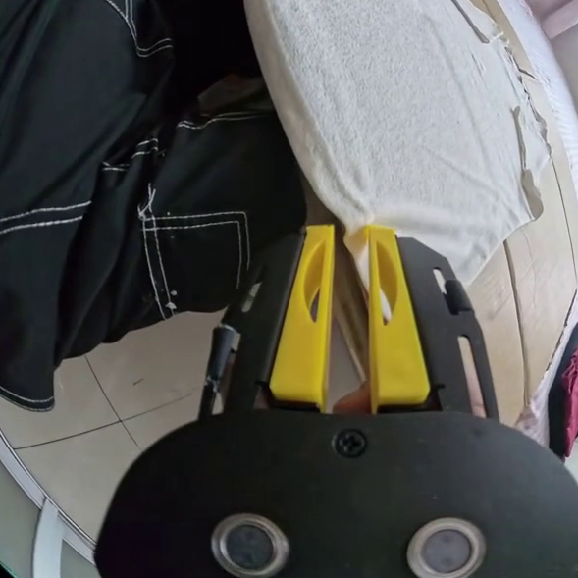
- foreground pick, the surface at <450, 51> vs the surface at <569, 40>: the surface at <450, 51>
- estimated depth of the surface at <354, 78>: 268 mm
- more distant: the surface at <517, 315> or the surface at <152, 237>: the surface at <517, 315>
- the surface at <341, 30> distance to camera: 255 mm
- estimated 3D distance, the surface at <341, 30> to the surface at <569, 40>: 3438 mm
- range to the surface at <414, 79>: 308 mm
